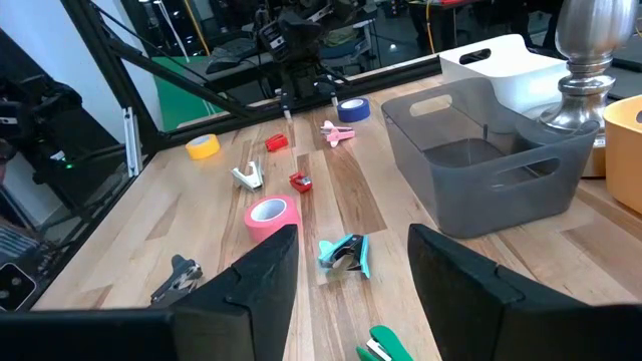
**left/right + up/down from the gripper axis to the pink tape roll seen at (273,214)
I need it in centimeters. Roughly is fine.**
left: 8 centimeters / down: 12 centimeters

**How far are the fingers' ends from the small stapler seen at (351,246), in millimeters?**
~202 millimeters

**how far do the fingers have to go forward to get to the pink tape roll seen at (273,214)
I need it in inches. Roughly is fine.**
~10 inches

